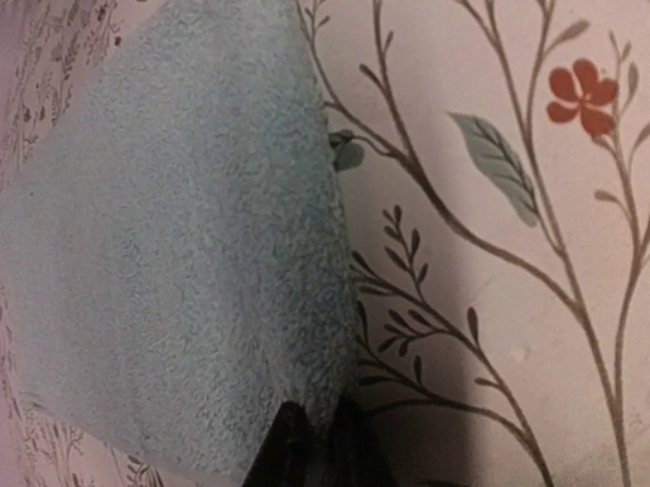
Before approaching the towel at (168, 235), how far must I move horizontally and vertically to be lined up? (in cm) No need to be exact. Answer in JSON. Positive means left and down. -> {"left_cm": 5, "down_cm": -2}
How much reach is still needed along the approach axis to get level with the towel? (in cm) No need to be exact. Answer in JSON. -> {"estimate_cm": 6}
